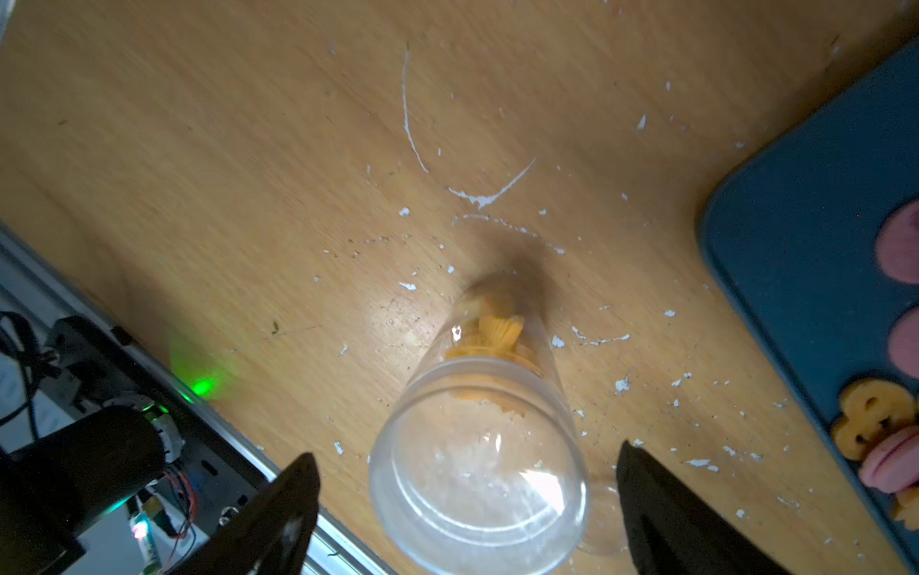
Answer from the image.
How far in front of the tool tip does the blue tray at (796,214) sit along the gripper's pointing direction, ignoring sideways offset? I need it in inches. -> About 4.4 inches
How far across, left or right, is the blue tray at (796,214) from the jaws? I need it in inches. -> Right: 7.1 inches
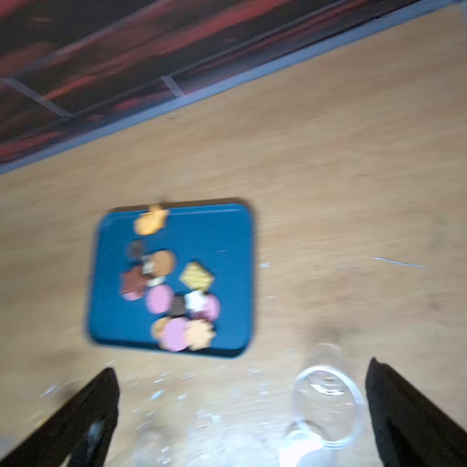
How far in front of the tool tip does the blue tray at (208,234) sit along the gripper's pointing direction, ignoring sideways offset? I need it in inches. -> About 12.8 inches
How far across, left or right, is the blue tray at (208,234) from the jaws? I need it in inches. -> Left: 2.2 inches
